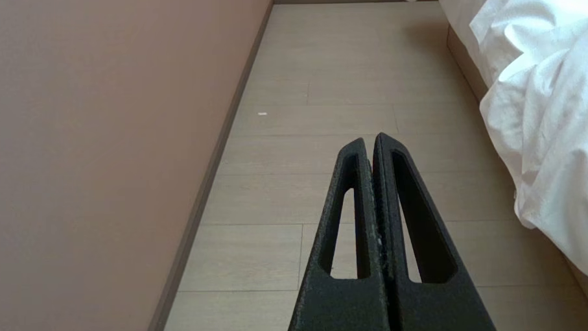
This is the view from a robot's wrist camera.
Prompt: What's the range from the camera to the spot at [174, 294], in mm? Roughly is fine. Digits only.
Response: 929

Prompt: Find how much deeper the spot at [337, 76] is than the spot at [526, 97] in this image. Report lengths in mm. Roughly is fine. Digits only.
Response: 981

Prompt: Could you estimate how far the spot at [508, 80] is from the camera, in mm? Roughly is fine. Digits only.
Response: 597

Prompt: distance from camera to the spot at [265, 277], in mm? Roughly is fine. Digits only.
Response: 967

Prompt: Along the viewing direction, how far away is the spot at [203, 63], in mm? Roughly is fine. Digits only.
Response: 1115

